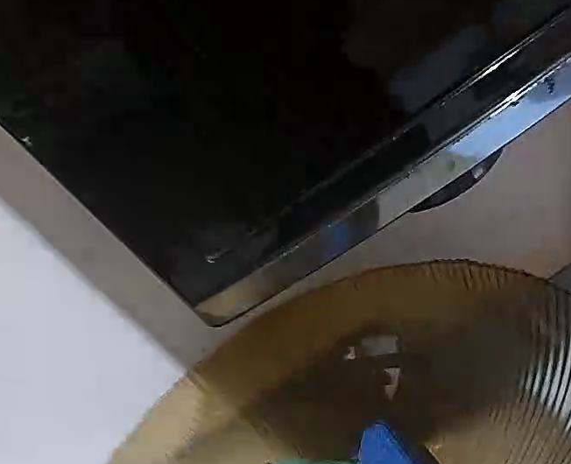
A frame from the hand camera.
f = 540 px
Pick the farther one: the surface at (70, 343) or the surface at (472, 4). The surface at (70, 343).
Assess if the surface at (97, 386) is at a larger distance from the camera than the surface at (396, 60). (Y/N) Y.
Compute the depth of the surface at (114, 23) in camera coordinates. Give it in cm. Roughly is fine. About 9 cm.
